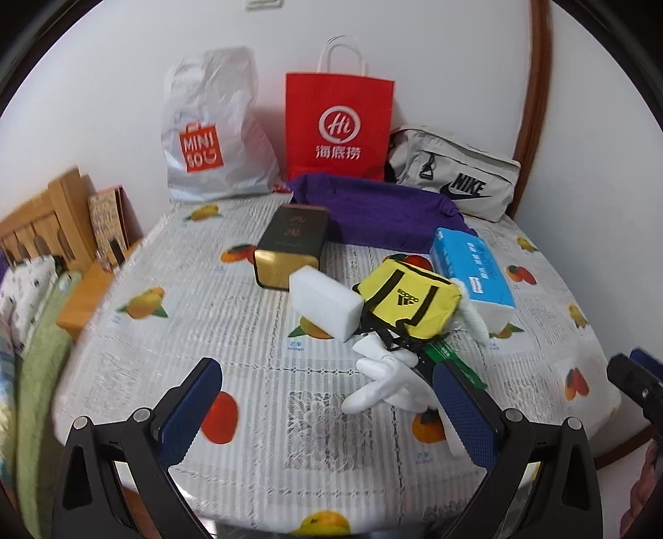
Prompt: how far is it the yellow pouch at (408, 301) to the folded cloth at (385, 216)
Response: About 271 millimetres

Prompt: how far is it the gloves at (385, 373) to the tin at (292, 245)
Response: About 175 millimetres

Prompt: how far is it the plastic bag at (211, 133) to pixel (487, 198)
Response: About 625 millimetres

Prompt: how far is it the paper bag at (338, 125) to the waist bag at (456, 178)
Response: About 290 millimetres

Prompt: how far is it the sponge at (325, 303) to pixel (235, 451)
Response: About 170 millimetres

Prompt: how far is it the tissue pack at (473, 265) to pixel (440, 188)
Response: About 310 millimetres

